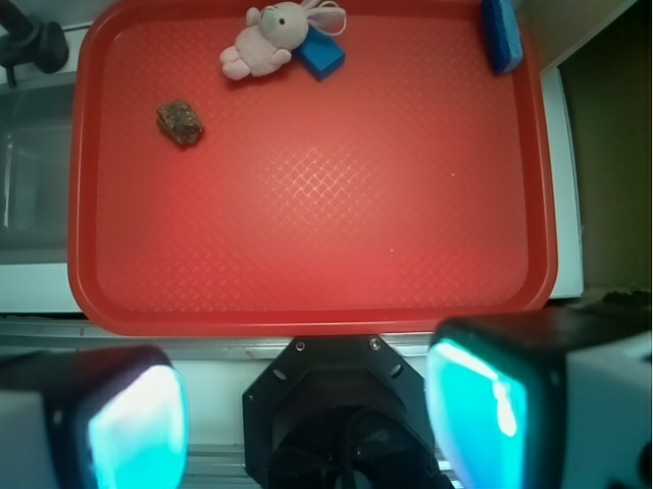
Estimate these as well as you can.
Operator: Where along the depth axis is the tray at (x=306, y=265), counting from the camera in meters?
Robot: 0.284
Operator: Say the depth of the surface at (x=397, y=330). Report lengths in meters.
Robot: 0.273
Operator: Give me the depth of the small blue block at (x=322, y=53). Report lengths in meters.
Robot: 0.283
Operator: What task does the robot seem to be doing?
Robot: Picking up or sorting small objects
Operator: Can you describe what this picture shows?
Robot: A gripper is held over a red tray with a plush bunny, a blue block, a brown rock-like lump and a blue object at the tray's edge, with a sink off to the left.
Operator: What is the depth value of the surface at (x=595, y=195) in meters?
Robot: 0.290
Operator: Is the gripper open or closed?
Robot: The gripper is open, with its two fingers spread apart.
